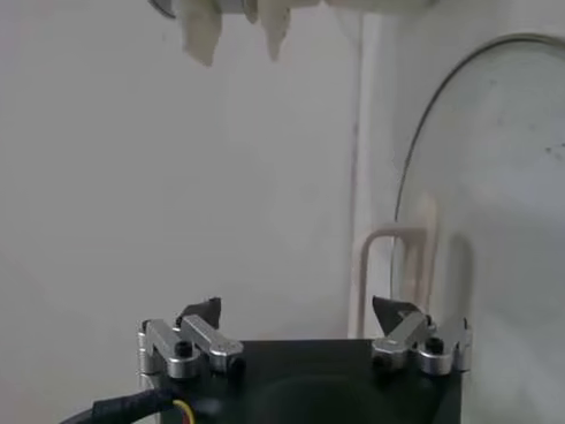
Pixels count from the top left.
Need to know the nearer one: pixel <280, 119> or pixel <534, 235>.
Pixel <534, 235>
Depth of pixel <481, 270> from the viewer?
22.5 centimeters
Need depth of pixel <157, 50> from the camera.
61.0 centimeters
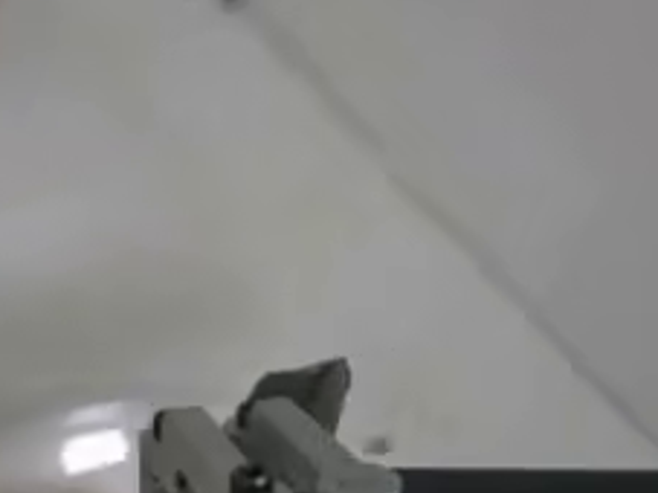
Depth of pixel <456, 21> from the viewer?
46.2 centimeters
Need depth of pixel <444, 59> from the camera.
47.1 centimeters
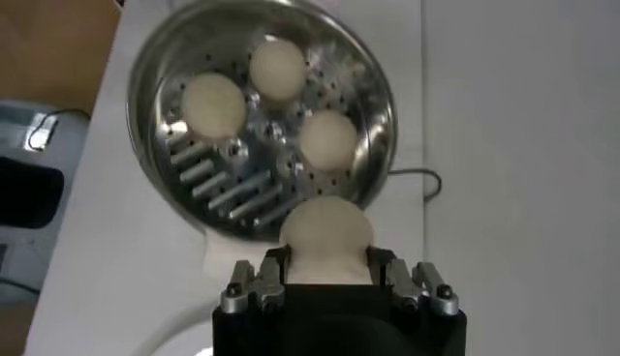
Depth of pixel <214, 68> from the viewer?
42.1 centimeters
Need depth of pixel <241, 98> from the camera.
39.2 centimeters
